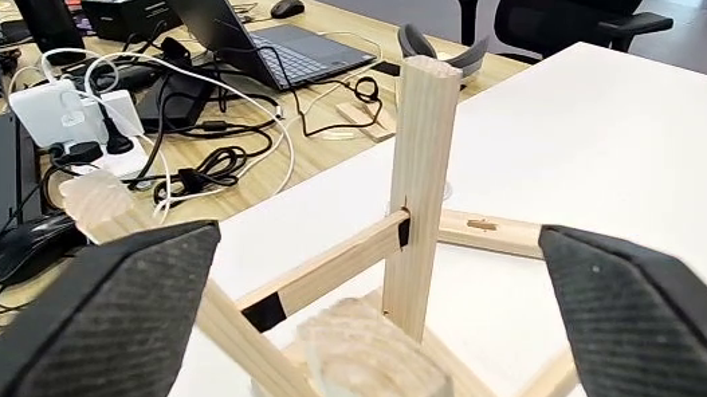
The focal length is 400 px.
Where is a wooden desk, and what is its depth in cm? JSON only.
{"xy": [342, 18], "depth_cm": 108.7}
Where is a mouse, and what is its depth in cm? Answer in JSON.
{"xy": [287, 10], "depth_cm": 111.9}
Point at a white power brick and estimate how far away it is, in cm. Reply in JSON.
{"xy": [50, 106], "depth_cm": 54.1}
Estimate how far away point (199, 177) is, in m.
0.536
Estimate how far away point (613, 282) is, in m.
0.069
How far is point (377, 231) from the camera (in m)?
0.233
